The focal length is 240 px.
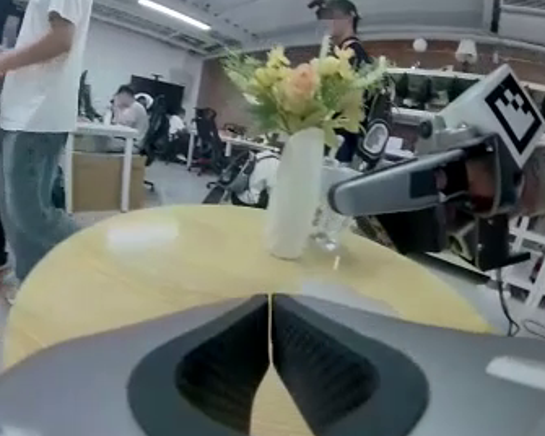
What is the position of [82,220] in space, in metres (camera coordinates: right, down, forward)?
(-1.656, 0.076, 1.840)

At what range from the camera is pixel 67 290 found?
21.0 centimetres

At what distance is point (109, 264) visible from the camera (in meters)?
0.273

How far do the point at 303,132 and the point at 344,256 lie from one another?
9.45 inches

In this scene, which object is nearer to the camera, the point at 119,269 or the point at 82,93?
the point at 119,269

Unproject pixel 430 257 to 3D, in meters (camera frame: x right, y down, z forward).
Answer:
(1.713, 0.483, 2.443)

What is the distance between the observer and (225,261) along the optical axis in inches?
14.52

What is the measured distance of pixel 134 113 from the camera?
106.58 inches

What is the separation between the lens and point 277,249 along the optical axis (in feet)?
1.281

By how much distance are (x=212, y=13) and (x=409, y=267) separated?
5062 millimetres

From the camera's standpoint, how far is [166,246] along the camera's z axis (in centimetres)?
35.9

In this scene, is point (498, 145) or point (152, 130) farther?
point (152, 130)

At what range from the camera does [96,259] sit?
0.887 ft

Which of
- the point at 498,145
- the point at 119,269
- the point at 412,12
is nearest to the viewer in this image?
the point at 498,145

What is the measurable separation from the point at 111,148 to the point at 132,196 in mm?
593

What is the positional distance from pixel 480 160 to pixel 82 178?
2537 mm

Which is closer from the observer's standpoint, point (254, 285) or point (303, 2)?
point (254, 285)

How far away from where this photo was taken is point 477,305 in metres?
1.693

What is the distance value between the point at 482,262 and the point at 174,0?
4901 millimetres

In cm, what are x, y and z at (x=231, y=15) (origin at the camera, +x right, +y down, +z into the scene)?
(-75.3, -365.4, 349.0)

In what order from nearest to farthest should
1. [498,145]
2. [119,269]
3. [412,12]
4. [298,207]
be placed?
[498,145]
[119,269]
[298,207]
[412,12]

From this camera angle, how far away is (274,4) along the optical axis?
2925mm

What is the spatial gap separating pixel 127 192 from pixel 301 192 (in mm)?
2369
